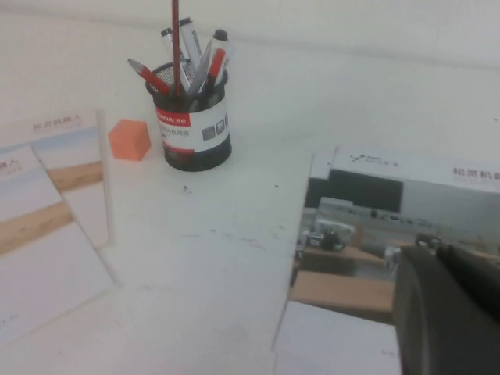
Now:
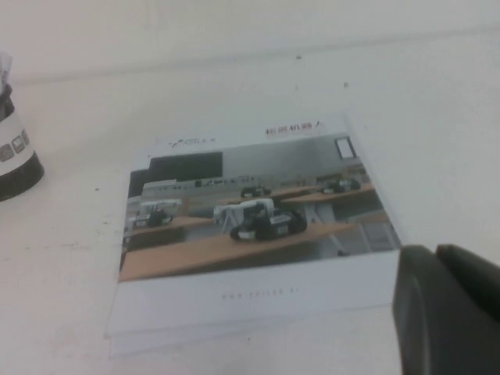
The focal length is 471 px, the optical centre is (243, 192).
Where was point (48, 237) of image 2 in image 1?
[231, 225]
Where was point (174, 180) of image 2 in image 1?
[350, 203]
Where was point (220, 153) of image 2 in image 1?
[401, 184]
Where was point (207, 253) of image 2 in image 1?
[373, 298]
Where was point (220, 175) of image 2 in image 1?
[397, 211]
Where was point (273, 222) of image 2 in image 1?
hidden
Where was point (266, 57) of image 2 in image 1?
[469, 71]
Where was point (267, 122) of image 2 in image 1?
[457, 159]
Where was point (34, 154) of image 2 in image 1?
[228, 135]
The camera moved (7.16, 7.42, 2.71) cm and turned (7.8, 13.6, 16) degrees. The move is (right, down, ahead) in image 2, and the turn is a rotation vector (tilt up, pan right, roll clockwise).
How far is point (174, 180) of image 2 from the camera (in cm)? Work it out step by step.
Match in image 1: (350, 203)
Lens distortion: small
With the camera's turn undone = (350, 203) rotated by (-7.8, -13.6, -16) degrees = (246, 252)
Shift in x = 246 - 174 = 72 px
Pixels from centre = 246 - 243 = 3 px
Depth = (focal length * move right - pixels from centre * move ahead) / shift = (471 * 7.16 - 3 * 2.71) / 72 = (3372.36 - 8.13) / 72 = 3364.23 / 72 = 46.7 cm
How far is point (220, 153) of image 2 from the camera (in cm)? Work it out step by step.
Match in image 1: (401, 184)
Lens distortion: small
With the camera's turn undone = (401, 184) rotated by (-7.8, -13.6, -16) degrees = (286, 220)
Shift in y = 220 - 153 = 67 px
Pixels from centre = 220 - 192 = 28 px
Depth = (focal length * move down - pixels from centre * move ahead) / shift = (471 * 7.42 - 28 * 2.71) / 67 = (3494.82 - 75.88) / 67 = 3418.94 / 67 = 51.0 cm
